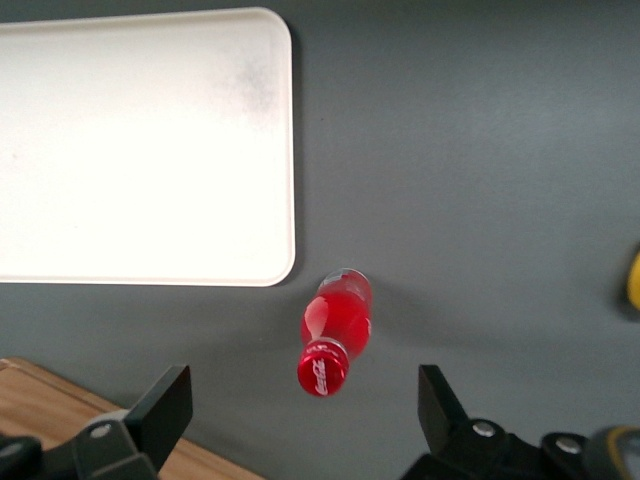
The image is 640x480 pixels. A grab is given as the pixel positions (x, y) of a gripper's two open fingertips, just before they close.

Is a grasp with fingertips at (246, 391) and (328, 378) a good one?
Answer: No

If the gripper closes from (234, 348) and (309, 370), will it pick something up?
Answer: No

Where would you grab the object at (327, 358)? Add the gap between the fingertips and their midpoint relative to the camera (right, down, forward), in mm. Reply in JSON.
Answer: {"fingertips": [[288, 341], [365, 361]], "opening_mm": 50, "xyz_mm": [1, 70, 243]}

